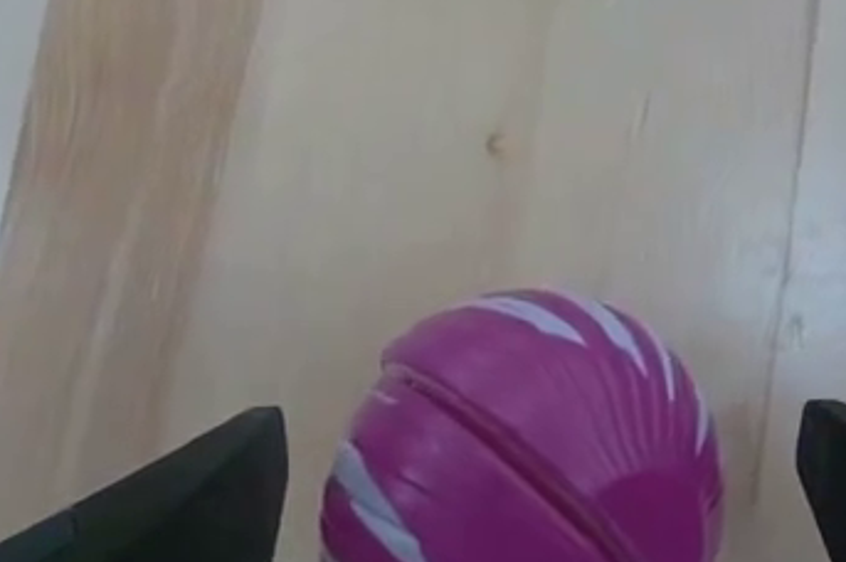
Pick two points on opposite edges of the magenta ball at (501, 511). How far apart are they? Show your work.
Physical span ~ 4.5 cm
Endpoints: (324, 511), (718, 511)
Span in pixels = 718 - 324 = 394 px
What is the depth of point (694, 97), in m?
0.129
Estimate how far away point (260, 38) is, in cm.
13.7
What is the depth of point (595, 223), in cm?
12.9
